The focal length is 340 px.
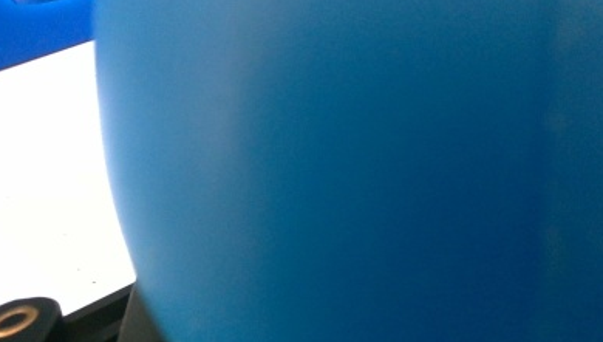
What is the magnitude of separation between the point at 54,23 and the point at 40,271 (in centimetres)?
27.0

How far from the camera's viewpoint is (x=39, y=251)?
0.187 m

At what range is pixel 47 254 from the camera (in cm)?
18.6

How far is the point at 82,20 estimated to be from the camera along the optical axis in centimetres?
34.5

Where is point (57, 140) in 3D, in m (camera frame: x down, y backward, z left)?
(-0.023, -0.252, 0.182)

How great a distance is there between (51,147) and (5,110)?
7.7 centimetres

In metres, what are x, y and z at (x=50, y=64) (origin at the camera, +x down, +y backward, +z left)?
(-0.104, -0.328, 0.245)

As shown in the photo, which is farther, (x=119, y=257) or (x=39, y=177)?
(x=39, y=177)

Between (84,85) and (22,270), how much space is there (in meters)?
0.183

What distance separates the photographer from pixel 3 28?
12.14 inches

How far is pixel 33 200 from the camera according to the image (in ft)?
0.697

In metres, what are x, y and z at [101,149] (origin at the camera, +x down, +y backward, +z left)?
(-0.016, -0.243, 0.144)

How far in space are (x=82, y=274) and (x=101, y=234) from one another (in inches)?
0.96

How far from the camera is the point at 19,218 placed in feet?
0.667

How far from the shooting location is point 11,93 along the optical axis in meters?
0.296

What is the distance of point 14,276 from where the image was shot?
0.583 ft

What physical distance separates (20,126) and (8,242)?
117 mm

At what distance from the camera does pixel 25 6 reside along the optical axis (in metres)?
0.310

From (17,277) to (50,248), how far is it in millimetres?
19
